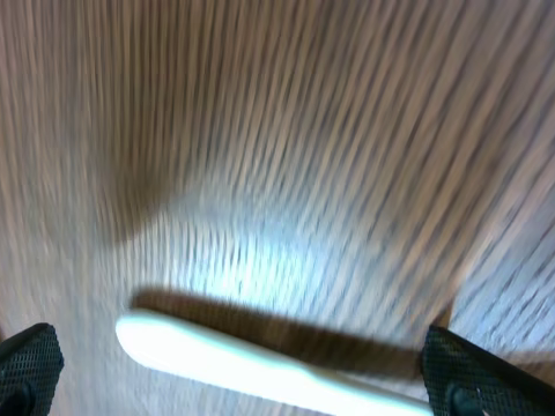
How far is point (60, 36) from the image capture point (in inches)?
3.34

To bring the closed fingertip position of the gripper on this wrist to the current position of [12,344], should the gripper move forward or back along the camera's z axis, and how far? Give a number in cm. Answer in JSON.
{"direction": "back", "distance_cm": 2.2}

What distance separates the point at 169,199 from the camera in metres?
0.099

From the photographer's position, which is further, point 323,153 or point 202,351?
point 202,351

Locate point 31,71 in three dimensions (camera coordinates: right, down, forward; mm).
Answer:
(-63, -35, 90)

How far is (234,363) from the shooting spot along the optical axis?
11.2 cm

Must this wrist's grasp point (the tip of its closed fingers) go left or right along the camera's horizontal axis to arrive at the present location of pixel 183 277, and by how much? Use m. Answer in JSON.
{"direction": "left", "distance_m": 0.018}

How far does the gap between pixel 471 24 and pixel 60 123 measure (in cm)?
9.7

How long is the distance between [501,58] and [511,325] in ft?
0.204

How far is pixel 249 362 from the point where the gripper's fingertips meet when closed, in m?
0.021

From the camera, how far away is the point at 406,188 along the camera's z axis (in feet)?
0.280

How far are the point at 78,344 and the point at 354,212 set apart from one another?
11.8 centimetres

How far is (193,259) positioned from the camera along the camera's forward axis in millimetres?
105

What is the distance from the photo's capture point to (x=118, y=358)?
135 mm

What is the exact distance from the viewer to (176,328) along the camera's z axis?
0.113 meters

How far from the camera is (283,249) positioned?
9.8 cm

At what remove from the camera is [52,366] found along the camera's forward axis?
86 mm

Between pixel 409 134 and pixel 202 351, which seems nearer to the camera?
pixel 409 134

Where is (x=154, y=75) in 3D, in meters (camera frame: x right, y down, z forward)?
(-0.028, -0.030, 0.083)

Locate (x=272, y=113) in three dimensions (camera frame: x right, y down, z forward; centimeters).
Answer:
(-0.1, -2.1, 8.3)

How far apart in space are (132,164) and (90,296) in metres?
0.057

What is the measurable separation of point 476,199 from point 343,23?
0.046 meters

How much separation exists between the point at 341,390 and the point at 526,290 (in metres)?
0.056

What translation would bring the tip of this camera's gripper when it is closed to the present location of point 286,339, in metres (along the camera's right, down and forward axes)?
(0.012, 0.004, 0.017)

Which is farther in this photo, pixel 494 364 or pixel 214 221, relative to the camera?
pixel 214 221
